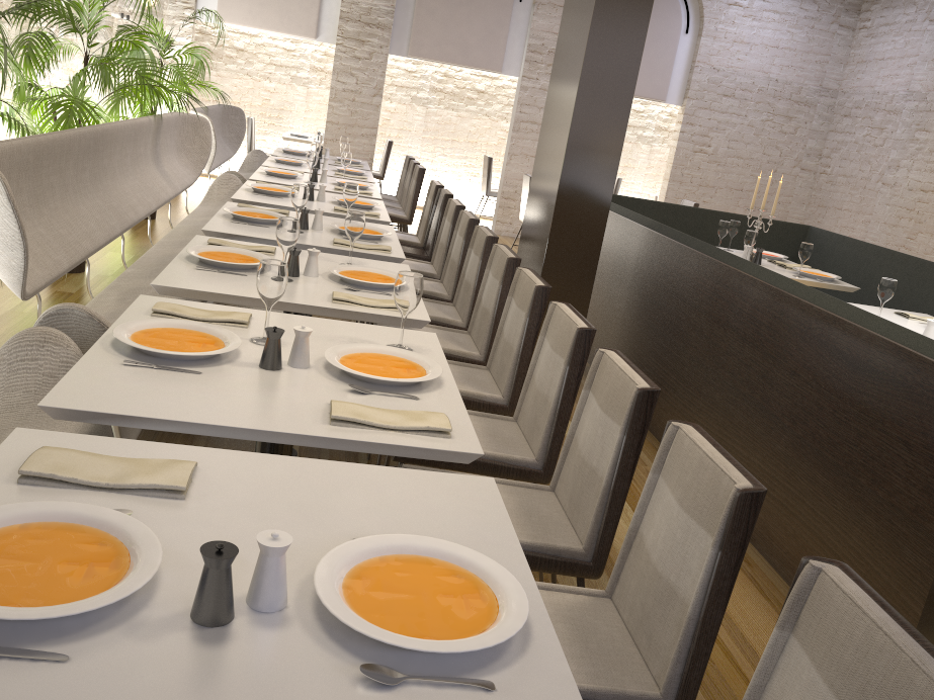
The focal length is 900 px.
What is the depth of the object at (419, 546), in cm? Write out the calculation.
Opposite edges: (314, 572), (527, 615)
Actual size ~ 32.3 cm
Size in pixels = sqrt((527 - 314)**2 + (615 - 572)**2) = 217 px
Distance = focal length * actual size / size in pixels = 900 * 32.3 / 217 = 134.0 cm
